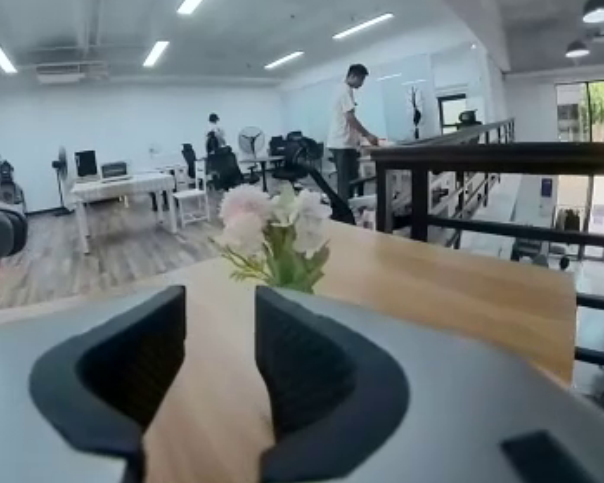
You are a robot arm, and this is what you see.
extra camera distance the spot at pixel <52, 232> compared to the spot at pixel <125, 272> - 71 cm
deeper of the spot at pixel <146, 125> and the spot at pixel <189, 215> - the spot at pixel <146, 125>
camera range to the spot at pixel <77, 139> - 358 cm
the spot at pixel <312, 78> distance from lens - 565 cm
